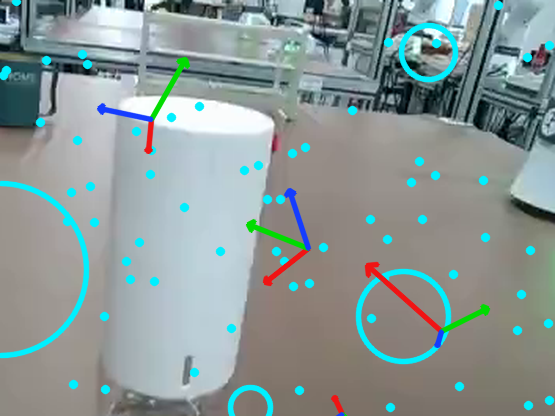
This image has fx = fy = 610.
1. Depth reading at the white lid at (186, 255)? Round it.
Its depth is about 23 cm.
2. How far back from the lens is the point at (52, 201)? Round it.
About 62 cm from the camera.
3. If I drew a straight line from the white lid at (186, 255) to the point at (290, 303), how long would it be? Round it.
About 28 cm apart.
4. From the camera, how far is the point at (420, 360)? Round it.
It's 46 cm away.
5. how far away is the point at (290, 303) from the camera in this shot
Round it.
Around 50 cm.
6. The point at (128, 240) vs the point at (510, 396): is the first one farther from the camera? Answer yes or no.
No
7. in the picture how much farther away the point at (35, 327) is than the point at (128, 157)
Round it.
The point at (35, 327) is farther by 17 cm.
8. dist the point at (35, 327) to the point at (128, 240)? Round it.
Approximately 21 cm.
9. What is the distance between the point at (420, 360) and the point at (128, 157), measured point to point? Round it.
It comes to 31 cm.
